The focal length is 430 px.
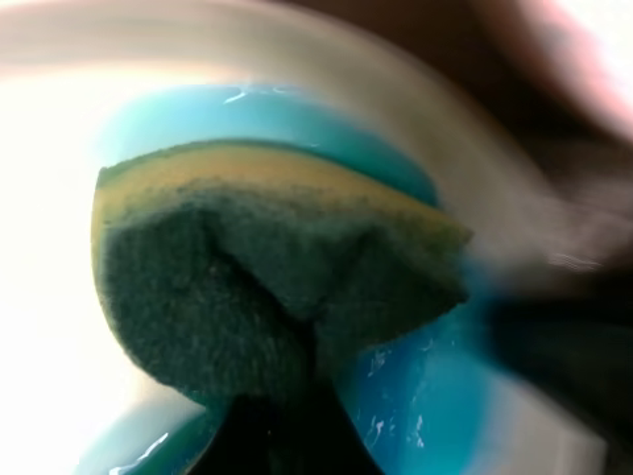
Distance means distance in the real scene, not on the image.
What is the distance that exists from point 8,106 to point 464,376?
0.118 m

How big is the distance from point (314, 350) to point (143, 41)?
7.3 cm

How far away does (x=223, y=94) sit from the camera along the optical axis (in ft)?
0.283

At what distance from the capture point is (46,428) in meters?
0.089

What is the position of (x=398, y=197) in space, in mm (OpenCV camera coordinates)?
(19, -9, 100)

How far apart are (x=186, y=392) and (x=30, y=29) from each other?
7.7 cm

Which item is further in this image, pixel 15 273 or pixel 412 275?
pixel 412 275

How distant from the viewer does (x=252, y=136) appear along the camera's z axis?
9.0 centimetres

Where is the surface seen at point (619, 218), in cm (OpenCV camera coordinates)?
(8.1, -0.5, 11.9)

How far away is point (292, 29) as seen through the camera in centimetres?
8.8

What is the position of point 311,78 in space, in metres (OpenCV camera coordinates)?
(-0.001, -0.034, 0.091)

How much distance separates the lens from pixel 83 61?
77mm

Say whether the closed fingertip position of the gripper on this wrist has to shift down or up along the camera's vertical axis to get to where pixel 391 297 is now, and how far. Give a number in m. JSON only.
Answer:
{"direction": "up", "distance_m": 0.020}

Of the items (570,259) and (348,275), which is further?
(570,259)

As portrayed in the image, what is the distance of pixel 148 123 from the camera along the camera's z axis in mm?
82

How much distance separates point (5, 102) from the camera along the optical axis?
74mm

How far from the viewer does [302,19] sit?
0.088 metres

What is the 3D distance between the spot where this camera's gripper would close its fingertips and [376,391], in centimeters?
2.4

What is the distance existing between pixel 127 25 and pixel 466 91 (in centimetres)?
7.4

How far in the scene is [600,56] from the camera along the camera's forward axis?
108 mm

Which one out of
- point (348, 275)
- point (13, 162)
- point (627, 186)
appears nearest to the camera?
point (13, 162)

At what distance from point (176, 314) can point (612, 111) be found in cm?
11.7

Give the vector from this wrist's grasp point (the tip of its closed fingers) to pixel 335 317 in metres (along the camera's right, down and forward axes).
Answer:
(0.011, -0.016, 0.003)

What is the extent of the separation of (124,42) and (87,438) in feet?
0.277

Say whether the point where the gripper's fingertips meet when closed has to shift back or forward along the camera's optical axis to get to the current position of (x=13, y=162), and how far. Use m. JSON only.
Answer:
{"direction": "back", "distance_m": 0.019}

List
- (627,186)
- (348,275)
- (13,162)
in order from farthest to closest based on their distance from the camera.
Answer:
(627,186) > (348,275) > (13,162)

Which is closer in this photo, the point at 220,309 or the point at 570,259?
the point at 220,309
